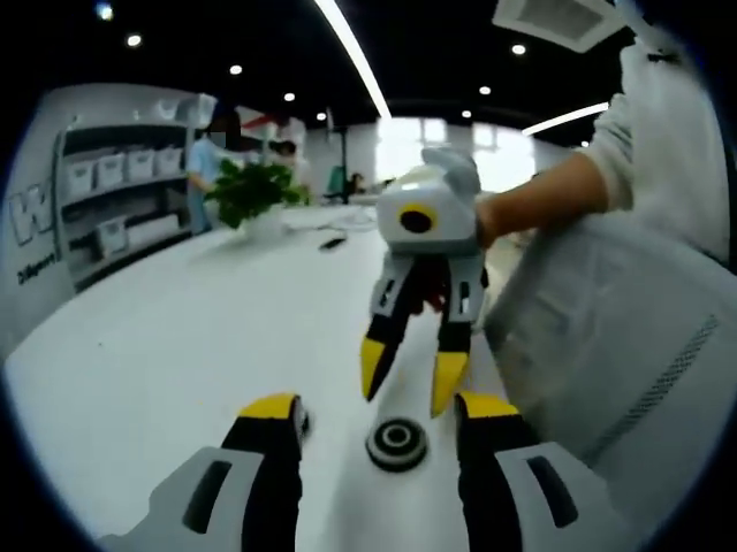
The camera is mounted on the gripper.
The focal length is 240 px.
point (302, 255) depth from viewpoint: 613 millimeters
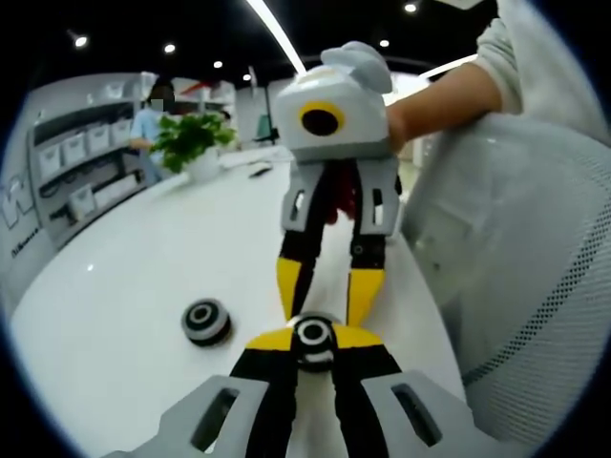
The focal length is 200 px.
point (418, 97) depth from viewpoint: 182 millimeters
